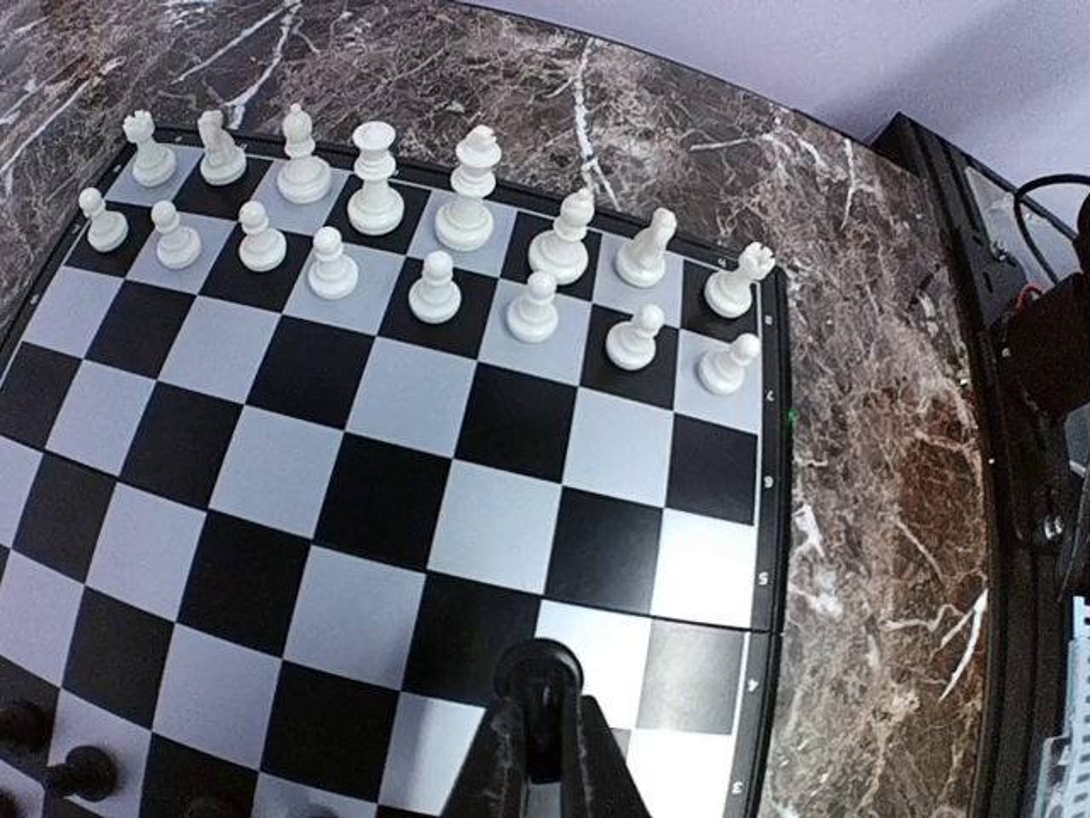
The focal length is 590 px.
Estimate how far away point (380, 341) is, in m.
0.171
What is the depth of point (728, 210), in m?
0.247
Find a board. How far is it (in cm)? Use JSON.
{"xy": [290, 512], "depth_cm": 14.7}
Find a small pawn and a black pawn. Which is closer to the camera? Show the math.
Small pawn: at (433, 293), depth ≈ 16.8 cm
Black pawn: at (89, 771), depth ≈ 10.3 cm
Comparison: 10.3 < 16.8
Closer to the camera: black pawn
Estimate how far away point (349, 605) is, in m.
0.141
